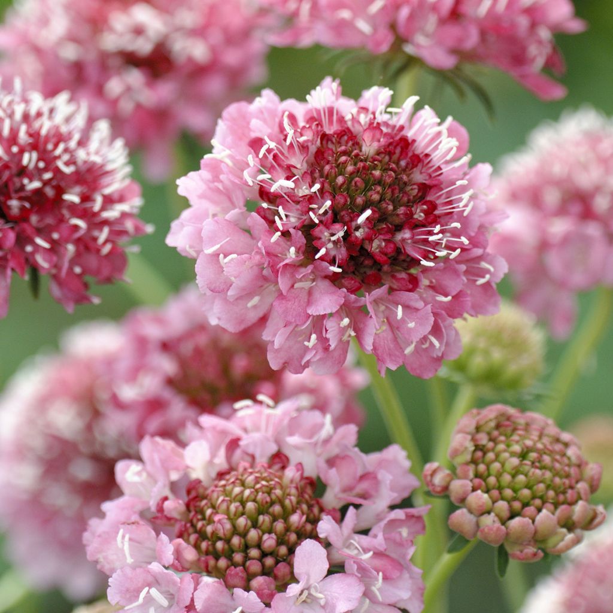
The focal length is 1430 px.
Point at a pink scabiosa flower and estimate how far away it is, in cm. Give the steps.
Position in the image: (340, 230)
Edges: (186, 176), (495, 282)
Size in the image = √((495 − 186)² + (282 − 176)²) = 327 px
True size ≈ 4.8 cm
Depth = focal length × true size / size in the image = 1430 × 4.8 / 327 = 21.0 cm
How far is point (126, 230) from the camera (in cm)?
23.7
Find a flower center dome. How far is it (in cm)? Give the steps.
Position in the image: (251, 521)
Edges: (197, 552), (315, 485)
Size in the image = √((315 − 197)² + (552 − 485)²) = 136 px
True size ≈ 2.0 cm
Depth = focal length × true size / size in the image = 1430 × 2.0 / 136 = 21.0 cm
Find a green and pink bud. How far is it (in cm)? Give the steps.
Position in the image: (518, 483)
Edges: (451, 443), (594, 527)
Size in the image = √((594 − 451)² + (527 − 443)²) = 166 px
True size ≈ 2.5 cm
Depth = focal length × true size / size in the image = 1430 × 2.5 / 166 = 21.5 cm
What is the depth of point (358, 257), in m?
0.210
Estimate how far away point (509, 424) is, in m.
0.224
